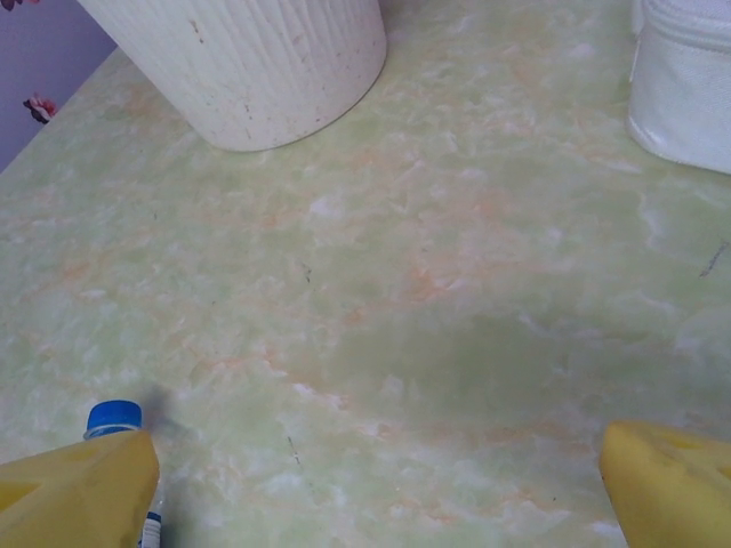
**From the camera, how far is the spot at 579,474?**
Approx. 21.5 centimeters

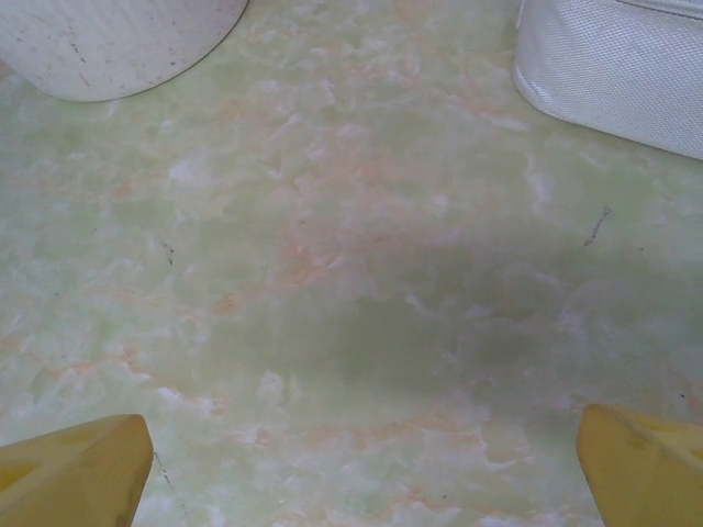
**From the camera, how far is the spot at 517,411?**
Approx. 20.3 centimeters

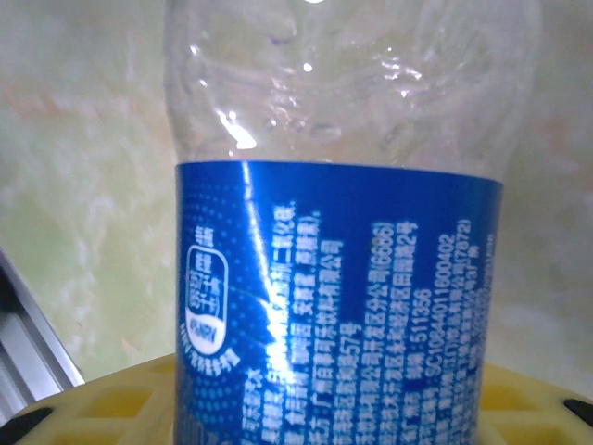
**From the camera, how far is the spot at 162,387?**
Approx. 7.0 centimeters

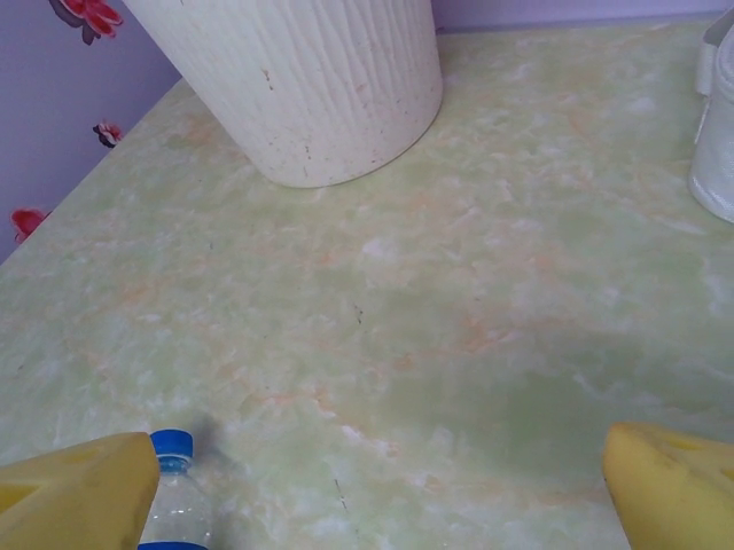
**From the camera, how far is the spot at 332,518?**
Approx. 26.0 centimeters

